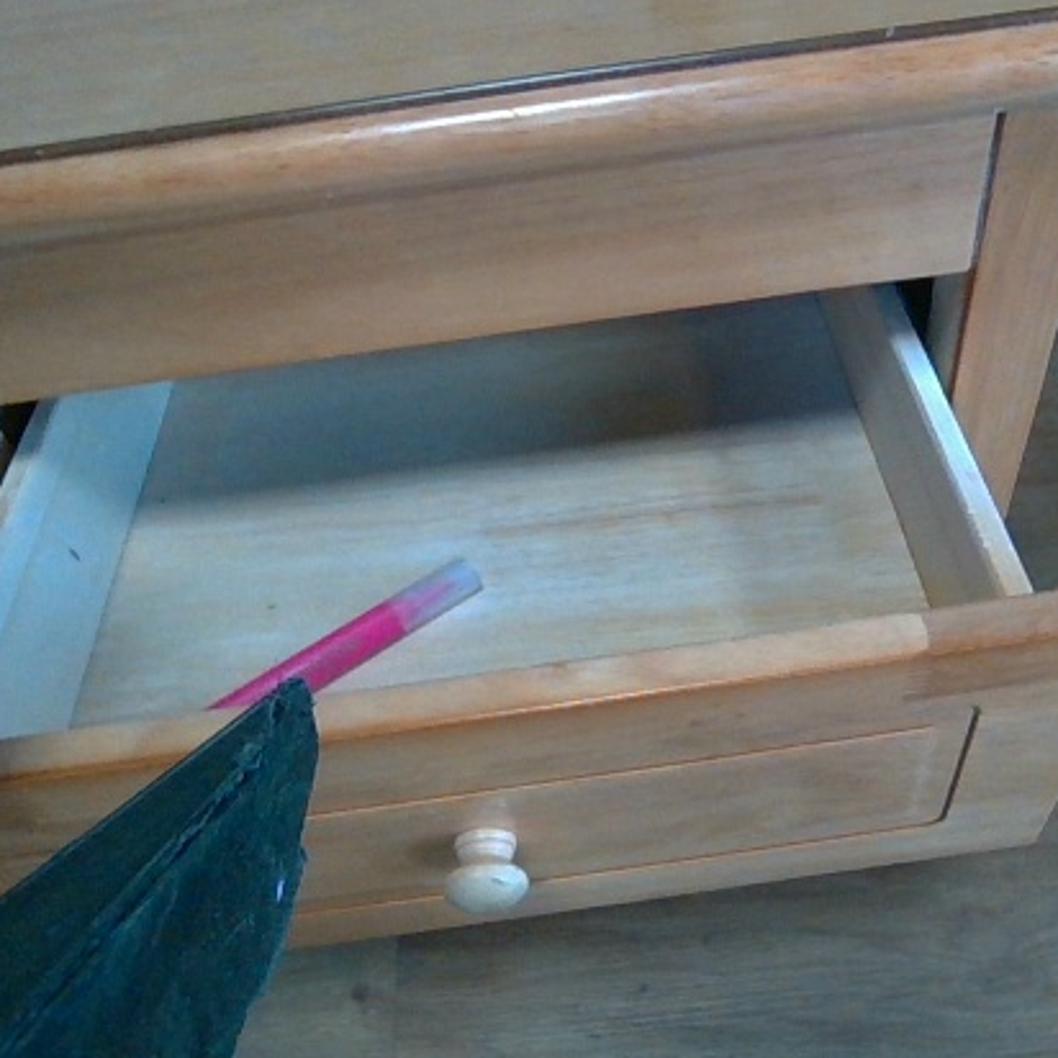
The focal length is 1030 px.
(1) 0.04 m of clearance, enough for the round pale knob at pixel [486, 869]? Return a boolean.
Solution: true
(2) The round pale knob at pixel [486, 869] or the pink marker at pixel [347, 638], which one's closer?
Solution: The round pale knob is closer to the camera.
